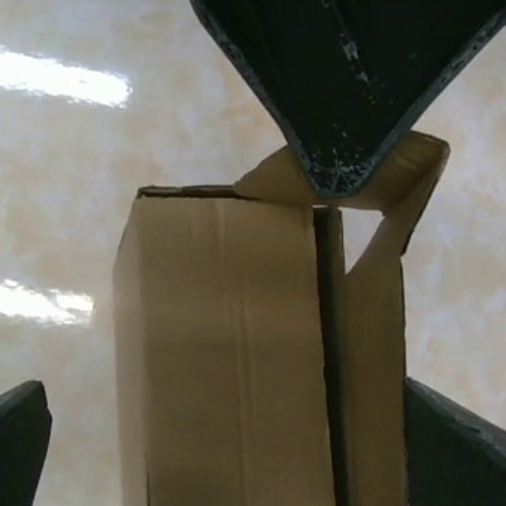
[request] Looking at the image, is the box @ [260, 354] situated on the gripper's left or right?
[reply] right
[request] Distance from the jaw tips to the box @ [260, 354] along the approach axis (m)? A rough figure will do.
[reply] around 0.03m
